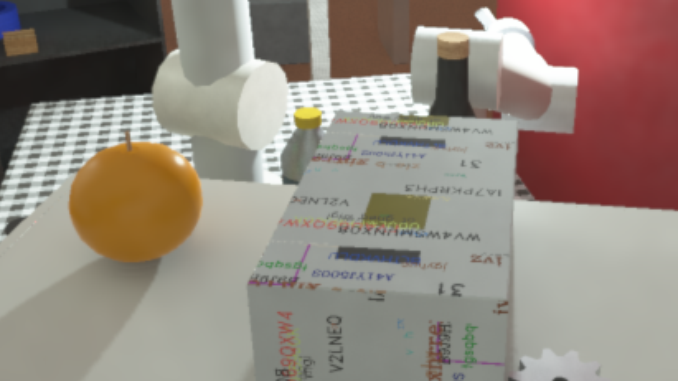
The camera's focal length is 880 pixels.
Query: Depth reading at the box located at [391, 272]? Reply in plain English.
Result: The camera is 36.1 cm from the box located at [391, 272].
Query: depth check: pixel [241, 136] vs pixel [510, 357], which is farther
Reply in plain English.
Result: It would be pixel [241, 136].
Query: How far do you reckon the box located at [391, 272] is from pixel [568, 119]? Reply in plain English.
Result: Around 71.6 cm.
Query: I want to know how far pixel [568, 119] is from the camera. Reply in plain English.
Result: 102.2 cm or so.
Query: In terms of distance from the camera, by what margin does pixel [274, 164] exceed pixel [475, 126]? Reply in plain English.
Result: Pixel [274, 164] sits 76.1 cm further back.
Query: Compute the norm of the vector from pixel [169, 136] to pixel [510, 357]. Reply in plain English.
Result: Around 98.4 cm.
